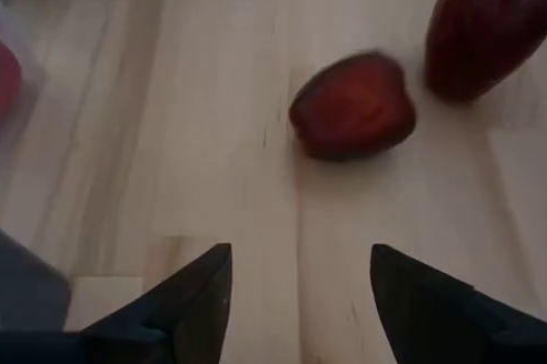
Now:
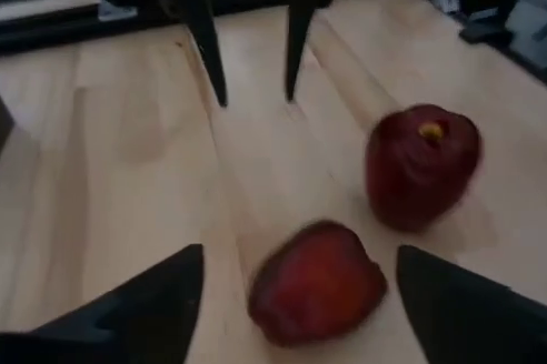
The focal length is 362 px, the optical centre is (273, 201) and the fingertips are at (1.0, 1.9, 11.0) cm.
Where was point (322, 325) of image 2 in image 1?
[351, 133]
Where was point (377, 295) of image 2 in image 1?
[405, 128]
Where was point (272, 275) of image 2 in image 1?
[317, 85]
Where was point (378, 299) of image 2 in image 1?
[405, 133]
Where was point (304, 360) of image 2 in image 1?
[324, 174]
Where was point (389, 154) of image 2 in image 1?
[458, 3]
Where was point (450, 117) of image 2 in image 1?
out of view
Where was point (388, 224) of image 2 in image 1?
[437, 92]
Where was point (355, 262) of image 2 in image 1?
[394, 90]
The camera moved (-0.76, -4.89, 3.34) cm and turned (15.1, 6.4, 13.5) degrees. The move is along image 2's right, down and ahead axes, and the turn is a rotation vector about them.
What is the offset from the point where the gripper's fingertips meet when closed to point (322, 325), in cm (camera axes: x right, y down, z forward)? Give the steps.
In image 1: (351, 133)
Lens distortion: small
With the camera's turn undone = (351, 133) rotated by (-15.1, -6.4, -13.5) degrees = (302, 218)
Parallax in y = 218 - 325 = -107 px
Pixels from centre = 218 - 201 = 17 px
Depth = (focal length * move down - pixels from centre * move ahead) / parallax = (362 * (-4.89) - 17 * 3.34) / (-107) = (-1770.18 - 56.78) / (-107) = -1826.96 / (-107) = 17.1 cm
Right of the camera = (x - centre x) * depth / focal length = (322 - 273) * 17.1 / 362 = 2.3 cm
Down from the camera = (y - centre y) * depth / focal length = (325 - 201) * 17.1 / 362 = 5.9 cm
From the fingertips = (right, down, depth) - fingertips = (2.3, 5.9, 17.1) - (1.0, 1.9, 11.0) = (1.3, 4.0, 6.1) cm
Would closing now pinch that exact spot? no
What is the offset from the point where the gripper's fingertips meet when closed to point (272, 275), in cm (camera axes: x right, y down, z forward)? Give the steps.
In image 1: (317, 85)
Lens distortion: small
With the camera's turn undone = (317, 85) rotated by (-15.1, -6.4, -13.5) degrees = (259, 182)
Parallax in y = 182 - 275 = -93 px
Pixels from centre = 182 - 201 = -19 px
Depth = (focal length * move down - pixels from centre * move ahead) / parallax = (362 * (-4.89) - (-19) * 3.34) / (-93) = (-1770.18 - (-63.46)) / (-93) = -1706.72 / (-93) = 18.4 cm
Right of the camera = (x - centre x) * depth / focal length = (272 - 273) * 18.4 / 362 = -0.1 cm
Down from the camera = (y - centre y) * depth / focal length = (275 - 201) * 18.4 / 362 = 3.8 cm
From the fingertips = (right, down, depth) - fingertips = (-0.1, 3.8, 18.4) - (1.0, 1.9, 11.0) = (-1.1, 1.9, 7.4) cm
Would closing now pinch that exact spot? no
